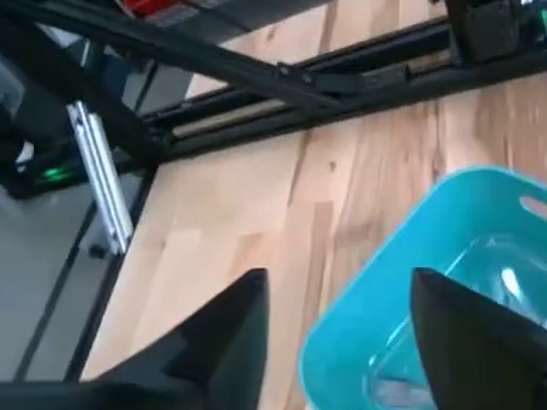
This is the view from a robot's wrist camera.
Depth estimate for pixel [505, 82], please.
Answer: approx. 13.0 in
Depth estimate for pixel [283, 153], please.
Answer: approx. 16.6 in
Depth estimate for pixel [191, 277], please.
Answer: approx. 15.8 in
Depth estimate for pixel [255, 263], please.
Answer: approx. 14.5 in
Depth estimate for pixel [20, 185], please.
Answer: approx. 25.4 in
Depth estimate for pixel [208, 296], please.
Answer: approx. 14.9 in
